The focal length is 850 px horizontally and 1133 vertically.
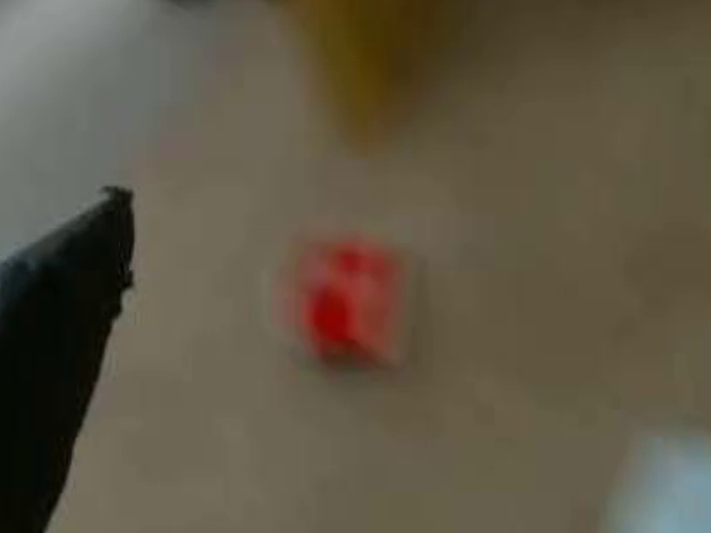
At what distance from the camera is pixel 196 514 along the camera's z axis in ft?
2.556

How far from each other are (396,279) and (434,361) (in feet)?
0.407

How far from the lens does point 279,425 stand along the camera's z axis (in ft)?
2.609

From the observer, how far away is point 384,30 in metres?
1.163

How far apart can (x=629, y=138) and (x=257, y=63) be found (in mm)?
899

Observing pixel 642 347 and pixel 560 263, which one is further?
pixel 560 263

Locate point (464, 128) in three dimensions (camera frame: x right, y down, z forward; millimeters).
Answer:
(129, -123, 973)

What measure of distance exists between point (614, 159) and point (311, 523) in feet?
1.237

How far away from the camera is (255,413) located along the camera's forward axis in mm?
828

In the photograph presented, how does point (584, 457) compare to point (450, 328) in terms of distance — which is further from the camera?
point (450, 328)

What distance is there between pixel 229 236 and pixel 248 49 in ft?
1.895

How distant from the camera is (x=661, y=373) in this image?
1.930ft

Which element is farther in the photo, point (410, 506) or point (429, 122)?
point (429, 122)

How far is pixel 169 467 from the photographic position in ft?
2.793

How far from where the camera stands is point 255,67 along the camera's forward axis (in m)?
1.533

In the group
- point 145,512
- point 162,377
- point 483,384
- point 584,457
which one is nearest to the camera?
point 584,457

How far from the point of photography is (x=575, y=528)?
548 millimetres

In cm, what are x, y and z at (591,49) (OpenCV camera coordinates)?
(27.2, -18.8, 93.6)

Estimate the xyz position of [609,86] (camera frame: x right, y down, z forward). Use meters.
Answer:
(0.271, -0.145, 0.868)

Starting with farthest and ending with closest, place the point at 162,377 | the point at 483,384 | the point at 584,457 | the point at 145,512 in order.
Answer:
1. the point at 162,377
2. the point at 145,512
3. the point at 483,384
4. the point at 584,457

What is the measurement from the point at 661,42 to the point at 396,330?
37.4 cm

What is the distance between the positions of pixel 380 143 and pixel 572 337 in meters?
0.452

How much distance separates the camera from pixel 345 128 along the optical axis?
107.5cm
